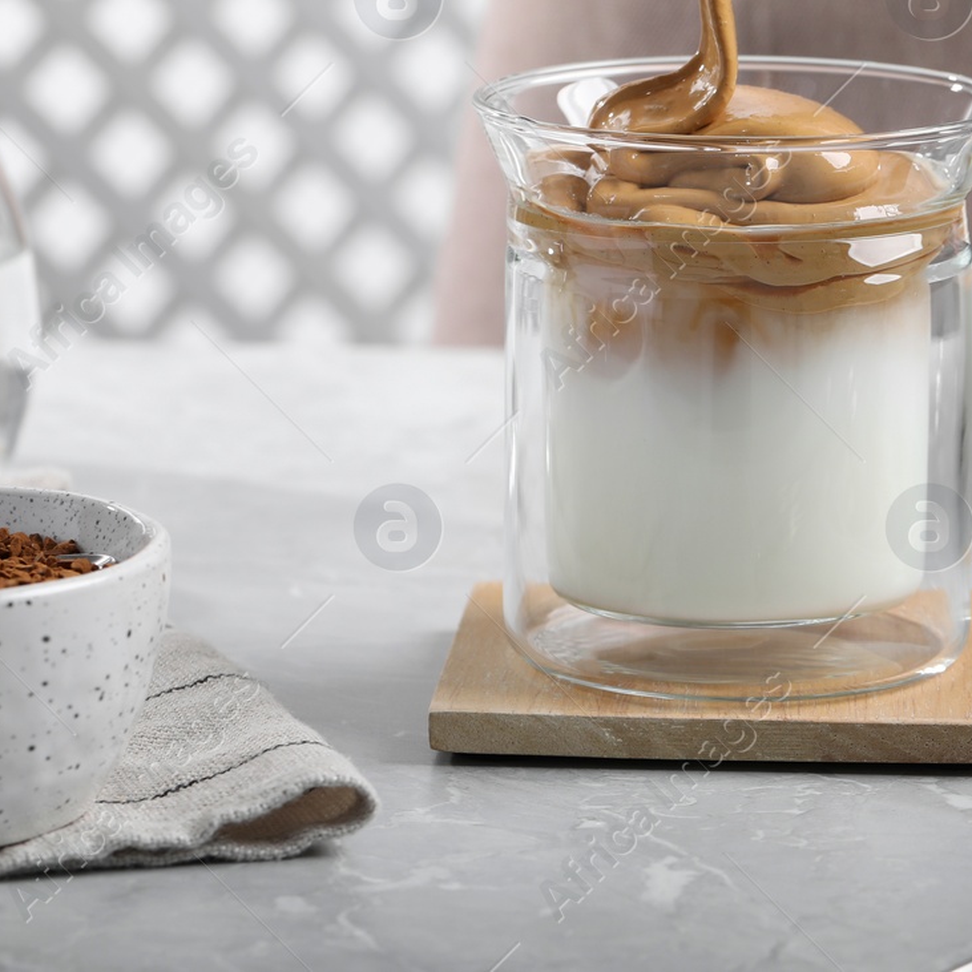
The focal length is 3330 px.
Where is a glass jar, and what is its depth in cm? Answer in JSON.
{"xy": [738, 390], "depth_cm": 53.6}
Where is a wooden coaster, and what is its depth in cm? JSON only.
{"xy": [697, 728], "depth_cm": 53.4}
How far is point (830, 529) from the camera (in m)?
0.541
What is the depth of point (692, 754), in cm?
53.5
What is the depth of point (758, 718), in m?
0.535
